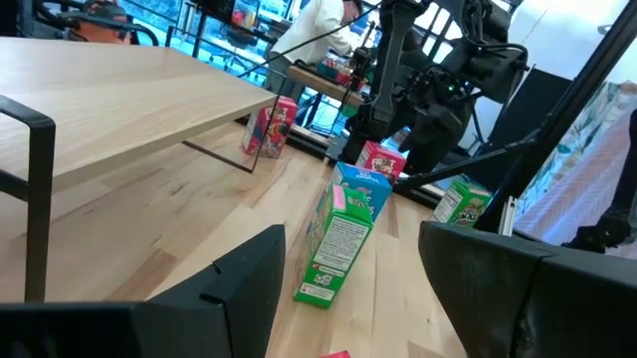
Question: So how far away from us is the blue box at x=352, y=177 in this picture?
Answer: around 41.3 centimeters

Question: Which direction, left or right, aligns the end effector with the blue box?
Answer: right

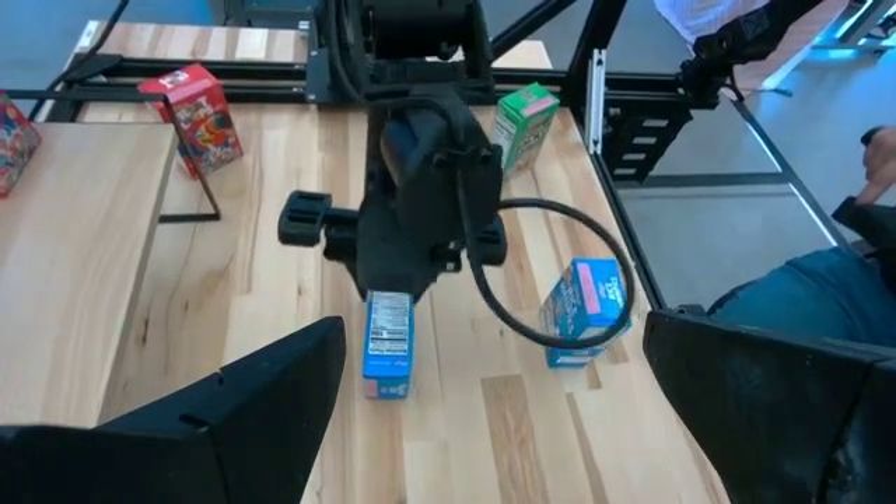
Question: So how far away from us is the blue cereal box at x=583, y=305 in this picture?
Answer: around 42.5 centimeters

Question: Which direction, left or right, aligns the end effector with the blue cereal box at x=583, y=305?
Answer: right

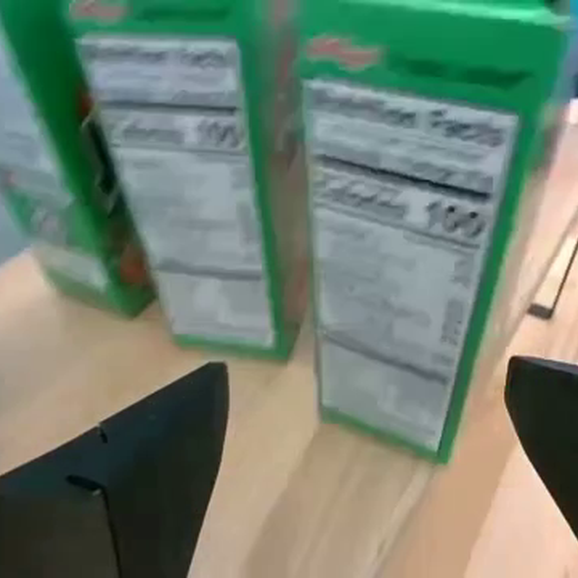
Question: So how far away from us is the shelf green box at x=439, y=77 in this picture?
Answer: around 8.0 centimeters

